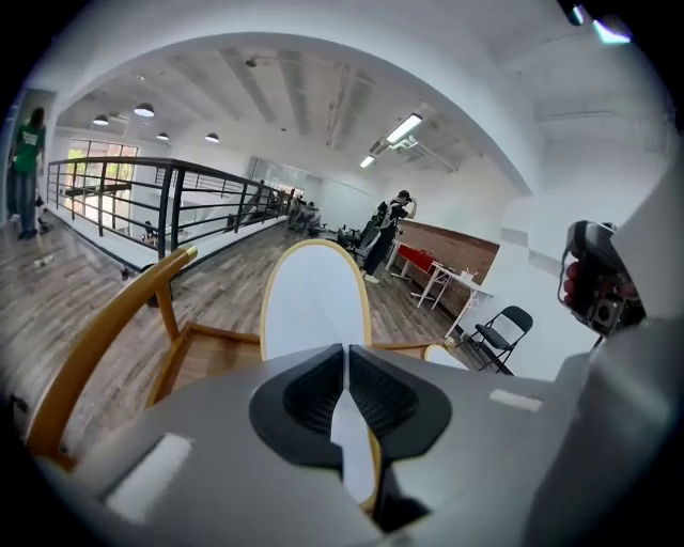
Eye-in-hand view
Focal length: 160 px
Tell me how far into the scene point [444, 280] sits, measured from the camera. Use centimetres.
240.4 cm.

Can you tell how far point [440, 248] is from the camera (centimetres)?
302.7 cm.

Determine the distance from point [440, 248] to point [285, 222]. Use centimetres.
471.1 cm.

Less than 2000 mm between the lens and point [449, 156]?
No.

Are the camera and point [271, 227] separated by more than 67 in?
Yes.

